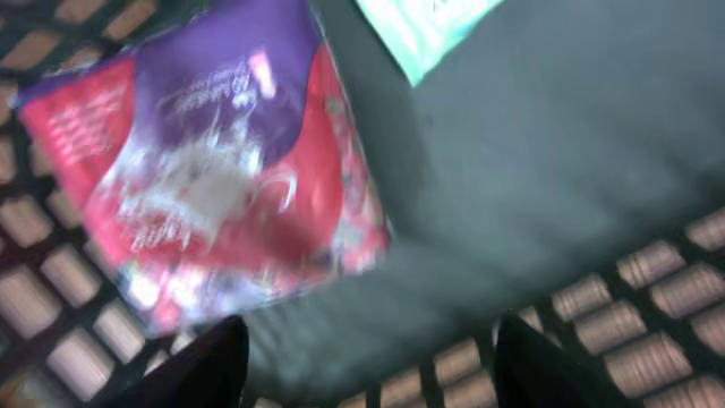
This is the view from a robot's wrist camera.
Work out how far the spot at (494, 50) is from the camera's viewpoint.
Maybe 18.5 centimetres.
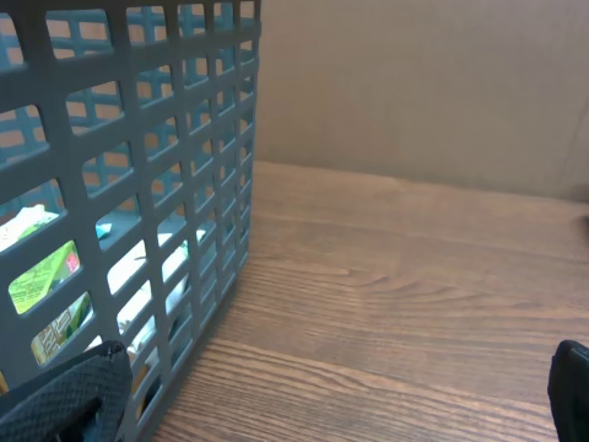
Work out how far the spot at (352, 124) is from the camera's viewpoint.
Maybe 61.5 centimetres.
